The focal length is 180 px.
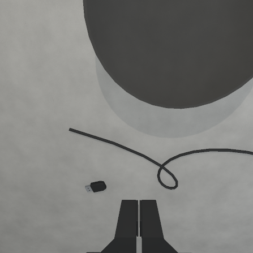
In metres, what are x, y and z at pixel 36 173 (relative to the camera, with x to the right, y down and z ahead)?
(-0.156, 0.082, 0.328)

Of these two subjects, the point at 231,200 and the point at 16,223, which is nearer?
the point at 231,200

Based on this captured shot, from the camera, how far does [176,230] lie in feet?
1.228

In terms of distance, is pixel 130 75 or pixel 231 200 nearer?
pixel 130 75

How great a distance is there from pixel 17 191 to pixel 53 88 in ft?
0.747

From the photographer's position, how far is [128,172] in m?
0.312

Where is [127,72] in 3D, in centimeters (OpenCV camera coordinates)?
(0.1, -6.1, 20.6)

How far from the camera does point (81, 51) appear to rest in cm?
22.9

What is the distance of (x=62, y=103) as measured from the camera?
0.263m

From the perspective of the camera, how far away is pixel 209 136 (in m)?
0.269

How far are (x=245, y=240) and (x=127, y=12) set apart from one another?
477 mm

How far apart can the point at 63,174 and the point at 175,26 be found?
281mm

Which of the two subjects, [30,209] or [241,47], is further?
[30,209]

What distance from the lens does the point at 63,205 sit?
0.362 meters

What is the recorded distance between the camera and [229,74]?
198mm

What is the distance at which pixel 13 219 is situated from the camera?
39.4 cm

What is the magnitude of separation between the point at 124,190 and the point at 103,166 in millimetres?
63
